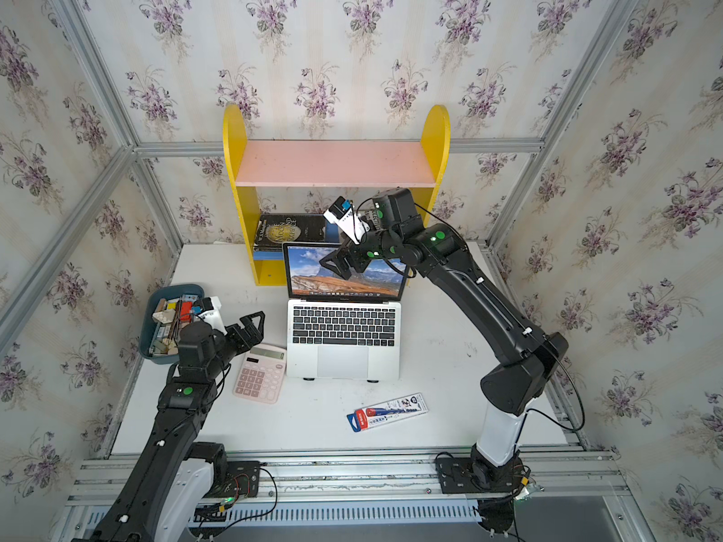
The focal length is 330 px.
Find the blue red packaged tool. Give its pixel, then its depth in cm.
(397, 409), 83.6 cm
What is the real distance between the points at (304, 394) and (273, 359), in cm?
12.7
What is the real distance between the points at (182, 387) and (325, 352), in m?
0.40
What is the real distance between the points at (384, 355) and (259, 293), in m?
0.45
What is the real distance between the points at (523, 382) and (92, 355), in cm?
92.7
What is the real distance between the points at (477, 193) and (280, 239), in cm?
68.5
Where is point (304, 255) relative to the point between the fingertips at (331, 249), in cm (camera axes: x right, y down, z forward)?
-6.3, 1.3, 2.2
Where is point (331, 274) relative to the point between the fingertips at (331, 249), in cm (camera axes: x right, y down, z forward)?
0.1, 5.7, 7.0
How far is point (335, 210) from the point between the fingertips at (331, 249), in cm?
13.8
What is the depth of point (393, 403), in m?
0.84
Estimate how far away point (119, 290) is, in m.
0.93
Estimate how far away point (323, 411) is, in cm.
84.6
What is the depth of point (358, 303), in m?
0.88
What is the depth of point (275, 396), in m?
0.86
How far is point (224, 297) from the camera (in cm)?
107.3
